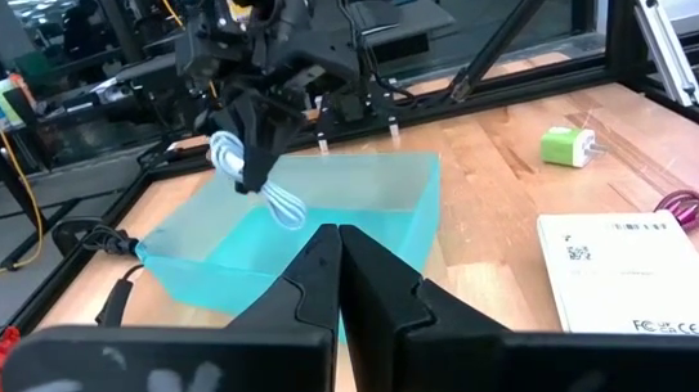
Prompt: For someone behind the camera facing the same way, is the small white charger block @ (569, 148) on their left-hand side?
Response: No.

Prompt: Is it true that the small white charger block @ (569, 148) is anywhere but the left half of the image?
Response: Yes.

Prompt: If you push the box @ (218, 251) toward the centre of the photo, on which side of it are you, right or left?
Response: Left.

